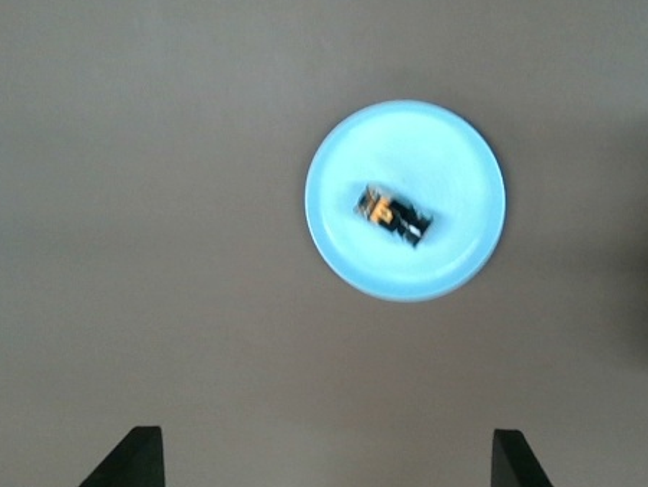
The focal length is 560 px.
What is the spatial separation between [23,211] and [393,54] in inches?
16.70

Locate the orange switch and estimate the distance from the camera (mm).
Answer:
(392,213), 497 mm

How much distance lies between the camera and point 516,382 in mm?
553

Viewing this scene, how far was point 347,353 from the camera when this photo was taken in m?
0.584

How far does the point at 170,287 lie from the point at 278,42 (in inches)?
10.86

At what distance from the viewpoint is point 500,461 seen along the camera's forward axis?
13.8 cm

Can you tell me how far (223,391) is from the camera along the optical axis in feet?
2.053

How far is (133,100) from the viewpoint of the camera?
561mm

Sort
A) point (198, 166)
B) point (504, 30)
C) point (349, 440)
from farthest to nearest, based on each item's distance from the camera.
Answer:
point (349, 440) > point (198, 166) > point (504, 30)

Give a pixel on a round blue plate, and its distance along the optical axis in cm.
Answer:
(460, 157), 50.3 cm

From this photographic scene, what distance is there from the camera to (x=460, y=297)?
21.41 inches

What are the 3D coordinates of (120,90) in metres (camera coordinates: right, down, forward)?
(-0.199, -0.150, 0.561)

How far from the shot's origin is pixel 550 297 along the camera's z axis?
0.524 metres

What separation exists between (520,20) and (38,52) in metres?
0.461

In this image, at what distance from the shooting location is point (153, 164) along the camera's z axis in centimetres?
57.4

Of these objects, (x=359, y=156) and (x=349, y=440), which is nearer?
(x=359, y=156)

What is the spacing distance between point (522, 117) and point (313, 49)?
0.199 metres

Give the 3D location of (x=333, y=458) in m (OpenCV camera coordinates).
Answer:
(0.011, 0.240, 0.620)

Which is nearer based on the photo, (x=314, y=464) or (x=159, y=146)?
(x=159, y=146)
